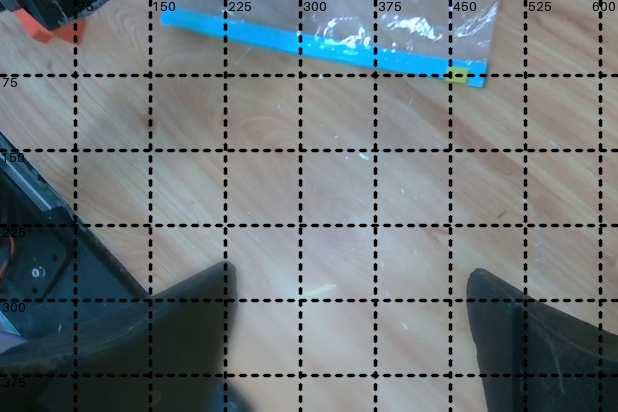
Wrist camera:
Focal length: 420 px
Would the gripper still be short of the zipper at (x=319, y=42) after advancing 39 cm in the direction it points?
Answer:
no
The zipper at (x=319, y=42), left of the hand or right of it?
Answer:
left
